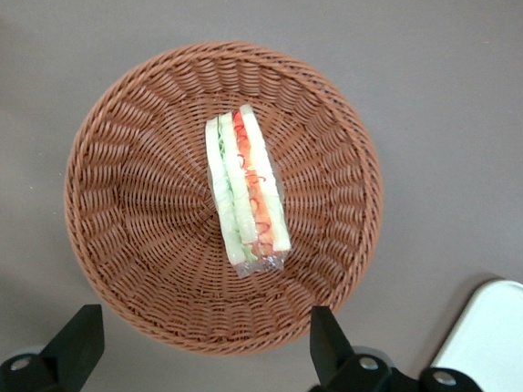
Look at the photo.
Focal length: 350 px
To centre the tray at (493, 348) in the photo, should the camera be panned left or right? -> right
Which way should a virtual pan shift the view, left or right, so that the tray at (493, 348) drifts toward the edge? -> left
